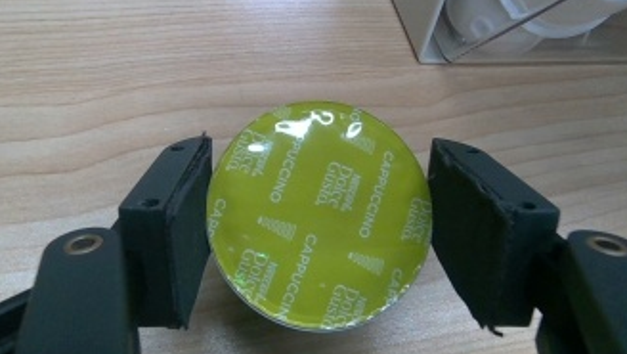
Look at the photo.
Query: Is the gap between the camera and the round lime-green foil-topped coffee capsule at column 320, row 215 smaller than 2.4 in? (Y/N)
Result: N
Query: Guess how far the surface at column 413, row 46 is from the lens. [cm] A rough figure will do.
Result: About 18 cm
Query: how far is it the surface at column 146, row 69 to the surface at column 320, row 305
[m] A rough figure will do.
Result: About 0.12 m
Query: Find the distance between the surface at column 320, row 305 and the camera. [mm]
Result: About 83 mm
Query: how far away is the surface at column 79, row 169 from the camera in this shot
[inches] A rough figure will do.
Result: About 5 in
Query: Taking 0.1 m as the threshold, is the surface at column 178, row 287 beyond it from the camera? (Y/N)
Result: N
